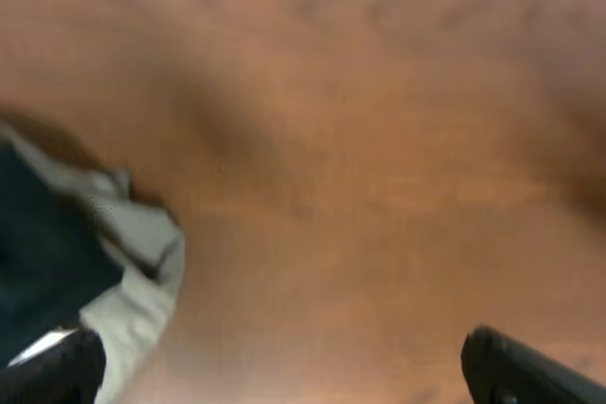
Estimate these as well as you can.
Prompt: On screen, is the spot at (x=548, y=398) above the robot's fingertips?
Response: No

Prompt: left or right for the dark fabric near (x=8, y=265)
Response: Left

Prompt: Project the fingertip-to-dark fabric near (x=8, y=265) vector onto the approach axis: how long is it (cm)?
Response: 10.8 centimeters

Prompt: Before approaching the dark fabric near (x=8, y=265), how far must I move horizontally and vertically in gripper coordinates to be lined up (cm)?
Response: Left: 15.6 centimeters, down: 4.9 centimeters

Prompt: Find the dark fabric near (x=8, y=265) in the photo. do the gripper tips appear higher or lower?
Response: Lower

